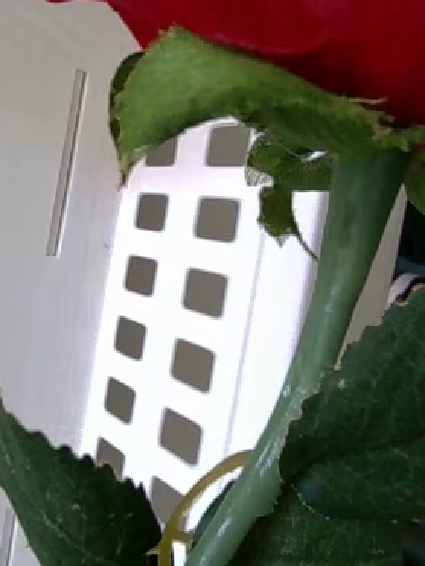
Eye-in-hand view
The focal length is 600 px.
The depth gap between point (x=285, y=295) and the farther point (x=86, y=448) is 7 cm.
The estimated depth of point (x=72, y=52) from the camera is 23 cm.
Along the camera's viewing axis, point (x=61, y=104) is 23 cm out.
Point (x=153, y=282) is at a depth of 23 cm.
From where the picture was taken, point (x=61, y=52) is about 22 cm away.
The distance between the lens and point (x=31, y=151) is 22 cm.
